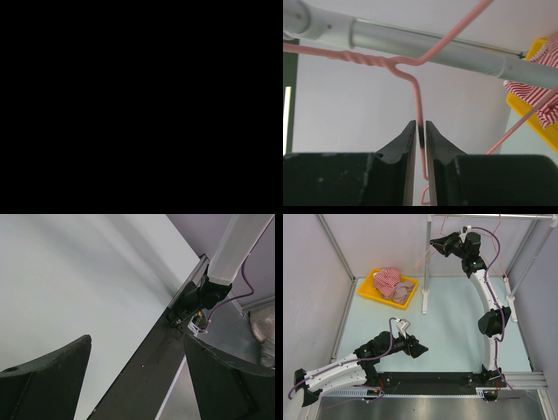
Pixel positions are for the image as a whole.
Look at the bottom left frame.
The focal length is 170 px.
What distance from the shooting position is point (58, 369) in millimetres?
89

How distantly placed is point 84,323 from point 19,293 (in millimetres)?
120

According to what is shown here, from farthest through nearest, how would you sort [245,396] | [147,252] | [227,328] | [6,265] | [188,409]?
[227,328], [147,252], [188,409], [6,265], [245,396]

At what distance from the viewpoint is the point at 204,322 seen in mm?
549

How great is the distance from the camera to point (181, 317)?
47.3cm

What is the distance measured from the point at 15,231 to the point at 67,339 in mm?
225

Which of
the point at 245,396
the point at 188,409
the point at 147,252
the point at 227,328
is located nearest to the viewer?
the point at 245,396

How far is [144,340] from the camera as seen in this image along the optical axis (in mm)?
400

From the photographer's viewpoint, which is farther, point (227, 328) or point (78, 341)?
point (227, 328)

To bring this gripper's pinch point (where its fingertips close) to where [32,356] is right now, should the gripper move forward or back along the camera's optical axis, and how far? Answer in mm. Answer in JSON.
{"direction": "forward", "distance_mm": 117}

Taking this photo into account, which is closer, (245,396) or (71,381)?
(245,396)

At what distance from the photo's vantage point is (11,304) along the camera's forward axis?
27.2cm

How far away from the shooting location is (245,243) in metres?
0.30

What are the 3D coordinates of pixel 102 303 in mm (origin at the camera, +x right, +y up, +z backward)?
(-79, 34, -368)

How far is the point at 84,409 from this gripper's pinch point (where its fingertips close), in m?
0.21

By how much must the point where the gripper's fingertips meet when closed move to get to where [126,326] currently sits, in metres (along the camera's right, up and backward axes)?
(-0.027, 0.000, -0.234)

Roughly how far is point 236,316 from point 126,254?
20.87 inches

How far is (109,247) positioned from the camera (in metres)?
0.43

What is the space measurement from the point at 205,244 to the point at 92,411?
2.314 ft

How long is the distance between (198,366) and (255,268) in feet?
2.30

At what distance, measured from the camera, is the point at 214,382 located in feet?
0.30

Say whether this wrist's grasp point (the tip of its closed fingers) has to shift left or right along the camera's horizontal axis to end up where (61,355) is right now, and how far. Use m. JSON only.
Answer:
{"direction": "left", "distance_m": 0.043}

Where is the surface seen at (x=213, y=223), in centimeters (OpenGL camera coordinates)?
(27.7, 35.7, -62.3)

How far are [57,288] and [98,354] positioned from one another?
0.493ft

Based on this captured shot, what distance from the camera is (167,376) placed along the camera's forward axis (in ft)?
1.32

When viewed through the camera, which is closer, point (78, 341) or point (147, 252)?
point (78, 341)

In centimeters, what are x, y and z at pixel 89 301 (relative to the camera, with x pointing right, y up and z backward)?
(-10.4, 3.7, -35.2)
